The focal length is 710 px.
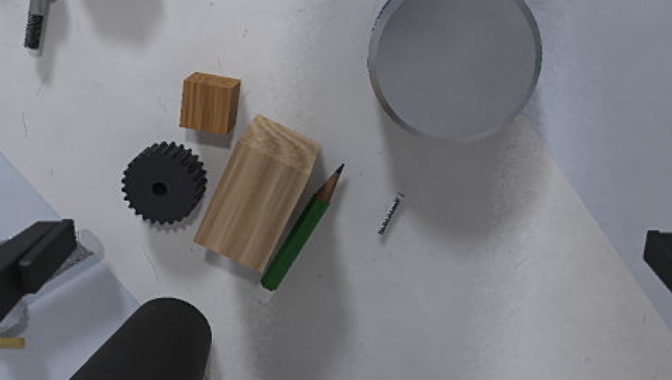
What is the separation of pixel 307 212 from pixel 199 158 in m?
0.07

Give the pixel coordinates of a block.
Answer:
[257, 192]

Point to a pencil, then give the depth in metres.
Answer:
(297, 239), 0.406 metres

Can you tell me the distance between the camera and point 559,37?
0.37 metres

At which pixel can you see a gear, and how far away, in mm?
[164, 182], 387 mm

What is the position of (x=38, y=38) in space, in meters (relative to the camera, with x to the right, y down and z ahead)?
(-0.158, -0.081, 0.380)

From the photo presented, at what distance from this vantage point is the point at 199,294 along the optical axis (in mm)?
433

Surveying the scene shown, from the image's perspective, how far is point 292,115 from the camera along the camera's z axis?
39.2cm

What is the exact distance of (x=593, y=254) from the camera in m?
0.41

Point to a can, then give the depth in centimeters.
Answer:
(455, 55), 34.1 centimeters

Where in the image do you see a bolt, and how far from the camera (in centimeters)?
[391,212], 40.3 centimeters

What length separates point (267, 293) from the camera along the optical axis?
0.42m

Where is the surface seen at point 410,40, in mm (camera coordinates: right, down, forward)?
(36, -72, 340)

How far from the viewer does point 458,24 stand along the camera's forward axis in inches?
13.23

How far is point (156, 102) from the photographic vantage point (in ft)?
1.30

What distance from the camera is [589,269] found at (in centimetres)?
41.1
